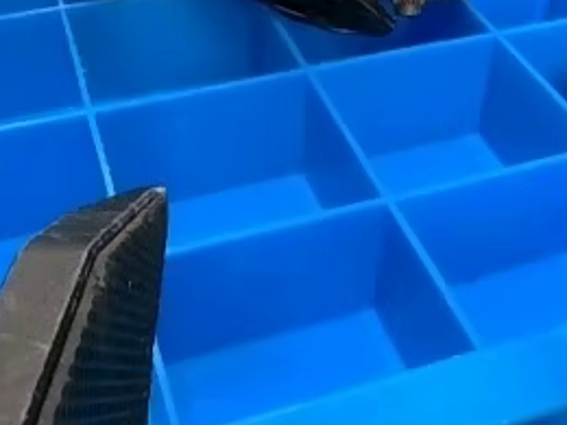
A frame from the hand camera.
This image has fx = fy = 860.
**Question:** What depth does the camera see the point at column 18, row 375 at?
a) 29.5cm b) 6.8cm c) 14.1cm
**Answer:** b)

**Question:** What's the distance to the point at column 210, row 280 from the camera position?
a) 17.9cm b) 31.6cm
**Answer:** a)

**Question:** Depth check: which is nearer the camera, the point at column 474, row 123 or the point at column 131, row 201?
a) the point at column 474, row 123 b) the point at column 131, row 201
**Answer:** b)

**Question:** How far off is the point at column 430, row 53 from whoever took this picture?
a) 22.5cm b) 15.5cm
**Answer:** a)

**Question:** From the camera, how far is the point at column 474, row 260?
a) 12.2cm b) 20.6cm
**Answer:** b)

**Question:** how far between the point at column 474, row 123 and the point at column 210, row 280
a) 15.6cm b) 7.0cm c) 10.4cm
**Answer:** c)

